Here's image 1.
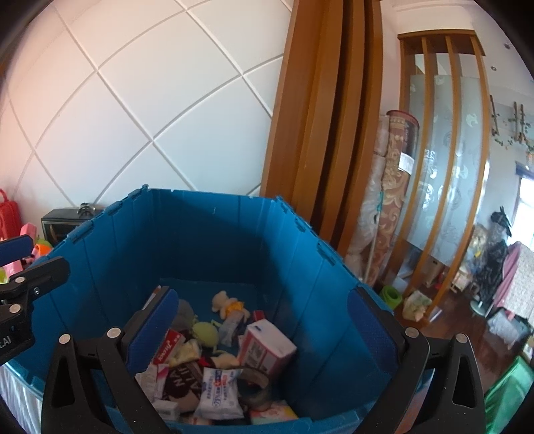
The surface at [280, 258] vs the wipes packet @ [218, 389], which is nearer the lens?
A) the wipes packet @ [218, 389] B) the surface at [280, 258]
A
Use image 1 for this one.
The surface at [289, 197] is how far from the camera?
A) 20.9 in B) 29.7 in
B
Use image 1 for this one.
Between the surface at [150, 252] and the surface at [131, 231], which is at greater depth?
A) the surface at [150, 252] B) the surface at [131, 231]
A
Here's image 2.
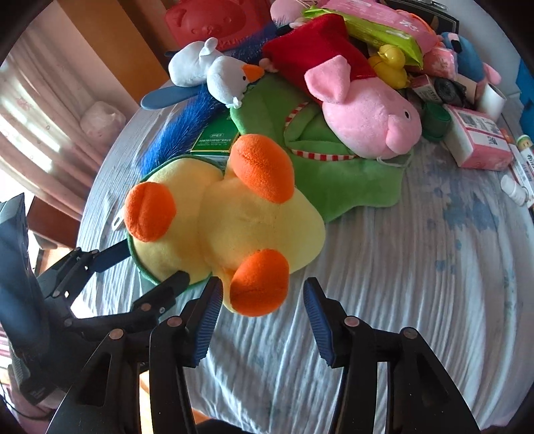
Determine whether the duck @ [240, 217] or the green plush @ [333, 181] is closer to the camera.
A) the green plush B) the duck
B
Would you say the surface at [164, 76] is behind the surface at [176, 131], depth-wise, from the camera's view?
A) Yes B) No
A
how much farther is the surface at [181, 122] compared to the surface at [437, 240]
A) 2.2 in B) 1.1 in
A
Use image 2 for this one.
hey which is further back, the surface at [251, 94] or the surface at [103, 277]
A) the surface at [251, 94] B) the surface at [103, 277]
B
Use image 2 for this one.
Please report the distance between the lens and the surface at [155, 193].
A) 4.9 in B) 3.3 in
A
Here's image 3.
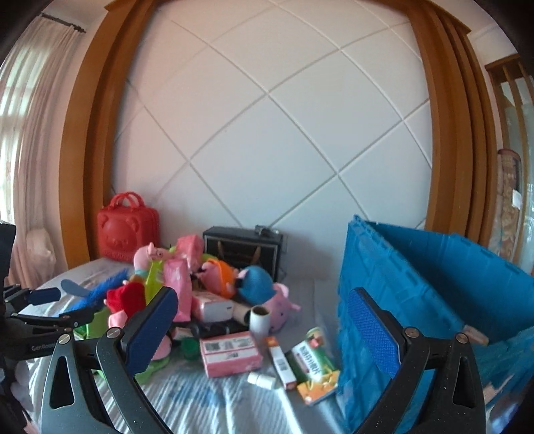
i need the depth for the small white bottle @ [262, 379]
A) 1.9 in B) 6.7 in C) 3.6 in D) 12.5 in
D
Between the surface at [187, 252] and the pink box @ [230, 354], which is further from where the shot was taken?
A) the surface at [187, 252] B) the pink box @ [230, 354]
A
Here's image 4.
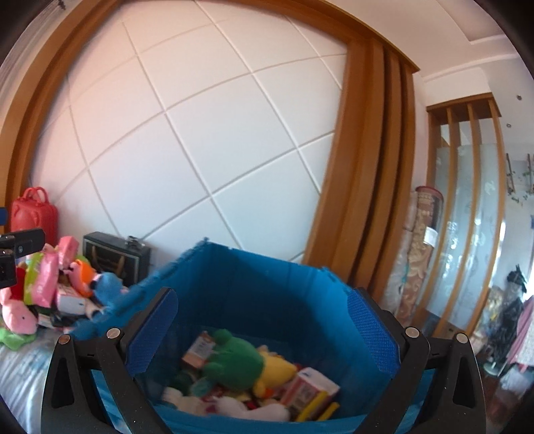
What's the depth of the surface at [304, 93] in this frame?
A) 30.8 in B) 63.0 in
A
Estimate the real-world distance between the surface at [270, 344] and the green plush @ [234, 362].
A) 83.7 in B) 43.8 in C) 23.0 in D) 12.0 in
D
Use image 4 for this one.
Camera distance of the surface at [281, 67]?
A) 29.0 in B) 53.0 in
A
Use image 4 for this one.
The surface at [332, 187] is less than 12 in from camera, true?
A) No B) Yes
A
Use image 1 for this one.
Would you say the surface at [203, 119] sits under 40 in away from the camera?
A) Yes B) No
A
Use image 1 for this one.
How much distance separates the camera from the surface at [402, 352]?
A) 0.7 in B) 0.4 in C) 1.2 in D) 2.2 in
D
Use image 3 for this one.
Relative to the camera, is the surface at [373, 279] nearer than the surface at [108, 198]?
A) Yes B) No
A
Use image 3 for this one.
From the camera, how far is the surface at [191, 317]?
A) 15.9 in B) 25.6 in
A
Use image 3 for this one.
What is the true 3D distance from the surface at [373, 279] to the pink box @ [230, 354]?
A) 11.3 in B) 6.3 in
A
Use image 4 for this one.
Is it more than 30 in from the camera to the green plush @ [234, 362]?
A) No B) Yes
A
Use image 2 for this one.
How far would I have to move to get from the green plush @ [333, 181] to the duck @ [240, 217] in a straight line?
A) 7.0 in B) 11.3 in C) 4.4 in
C
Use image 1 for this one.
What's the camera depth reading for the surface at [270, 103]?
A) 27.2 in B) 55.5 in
A
